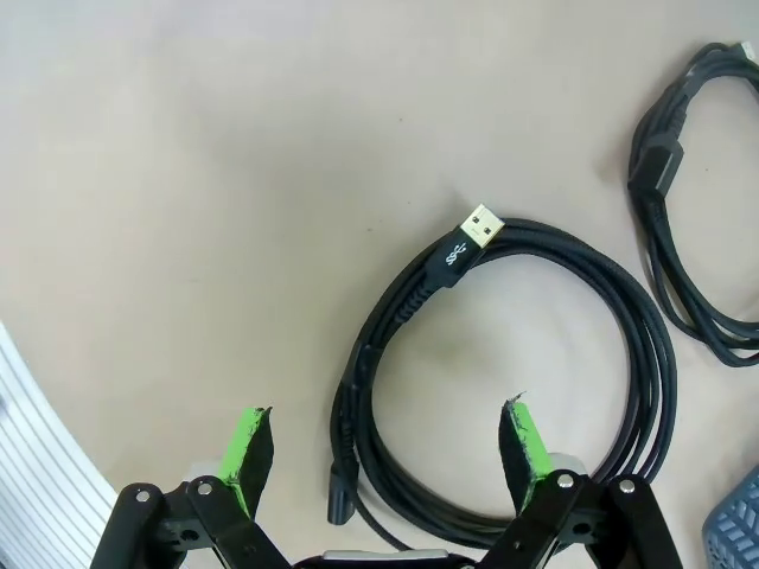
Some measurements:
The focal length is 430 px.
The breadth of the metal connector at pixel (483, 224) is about 1.3 cm.
